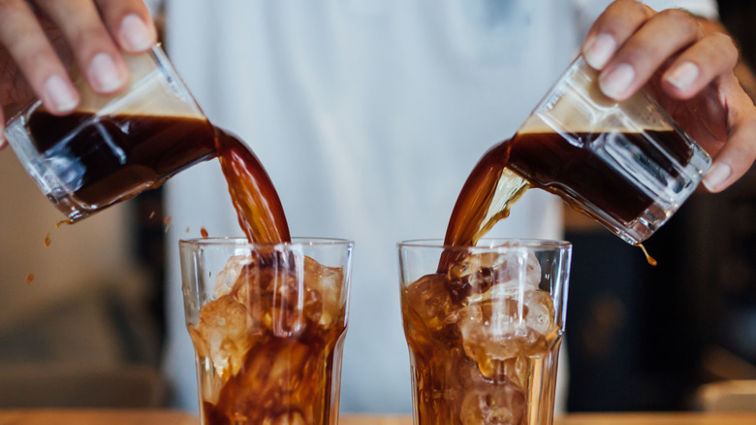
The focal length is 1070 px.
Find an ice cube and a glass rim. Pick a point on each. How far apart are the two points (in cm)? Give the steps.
Ice cube: pixel (504, 331), depth ~ 48.9 cm
Glass rim: pixel (269, 244), depth ~ 48.6 cm
Gap across the image ~ 11.4 cm
Depth gap = 48.9 - 48.6 = 0.3 cm
Straight-line distance = sqrt(gap across the image**2 + depth gap**2) = sqrt(11.4**2 + 0.3**2) = 11.4 cm
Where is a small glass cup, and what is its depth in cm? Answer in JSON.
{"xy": [112, 139], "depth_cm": 49.2}
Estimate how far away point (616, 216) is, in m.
0.523
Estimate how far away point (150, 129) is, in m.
0.498
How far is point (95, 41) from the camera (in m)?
0.474
